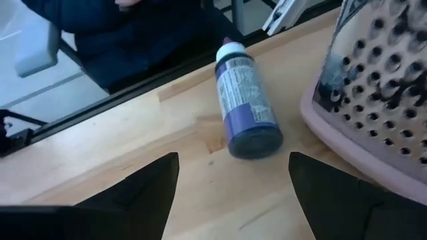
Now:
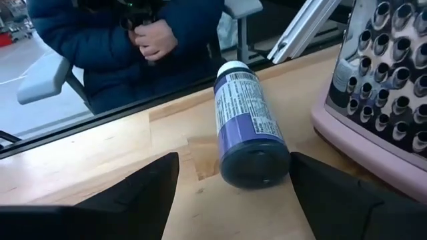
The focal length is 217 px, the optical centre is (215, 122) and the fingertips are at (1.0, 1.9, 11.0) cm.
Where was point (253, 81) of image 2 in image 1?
[250, 67]
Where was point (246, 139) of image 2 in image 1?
[247, 127]
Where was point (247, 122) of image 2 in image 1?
[248, 112]
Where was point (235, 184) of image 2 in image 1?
[240, 158]
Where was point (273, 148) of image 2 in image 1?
[269, 133]
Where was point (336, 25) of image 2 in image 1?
out of view
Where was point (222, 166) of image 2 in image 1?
[229, 147]
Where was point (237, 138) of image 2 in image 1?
[240, 126]
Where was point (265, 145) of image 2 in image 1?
[263, 131]
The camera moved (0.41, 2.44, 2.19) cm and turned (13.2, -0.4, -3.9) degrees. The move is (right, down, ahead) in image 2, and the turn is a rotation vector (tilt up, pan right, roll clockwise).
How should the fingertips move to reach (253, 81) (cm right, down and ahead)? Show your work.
Match in image 1: (250, 67)
Lens distortion: small
Corrected for the turn = (250, 67) rotated by (-13.2, 0.4, 3.9) degrees = (252, 121)
Parallax in y = 121 − 81 = 40 px
Pixels from centre = 121 − 122 = -1 px
Depth = (focal length × move down − pixels from centre × move ahead) / parallax = (217 × 2.44 − (-1) × 2.19) / 40 = (529.48 − (-2.19)) / 40 = 531.67 / 40 = 13.3 cm
Right of the camera = (x − centre x) × depth / focal length = (253 − 215) × 13.3 / 217 = 2.3 cm
Down from the camera = (y − centre y) × depth / focal length = (81 − 122) × 13.3 / 217 = -2.5 cm
From the fingertips = (right, down, depth) − fingertips = (2.3, -2.5, 13.3) − (1.0, 1.9, 11.0) = (1.3, -4.4, 2.3) cm
Would the fingertips close on that exact spot? no
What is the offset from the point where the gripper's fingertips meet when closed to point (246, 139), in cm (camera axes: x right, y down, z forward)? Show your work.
Match in image 1: (247, 127)
Lens distortion: small
Corrected for the turn = (247, 127) rotated by (-13.2, 0.4, 3.9) degrees = (247, 181)
Parallax in y = 181 − 139 = 42 px
Pixels from centre = 181 − 122 = 59 px
Depth = (focal length × move down − pixels from centre × move ahead) / parallax = (217 × 2.44 − 59 × 2.19) / 42 = (529.48 − 129.21) / 42 = 400.27 / 42 = 9.5 cm
Right of the camera = (x − centre x) × depth / focal length = (246 − 215) × 9.5 / 217 = 1.4 cm
Down from the camera = (y − centre y) × depth / focal length = (139 − 122) × 9.5 / 217 = 0.7 cm
From the fingertips = (right, down, depth) − fingertips = (1.4, 0.7, 9.5) − (1.0, 1.9, 11.0) = (0.4, -1.2, -1.5) cm
Would the fingertips close on that exact spot? maybe
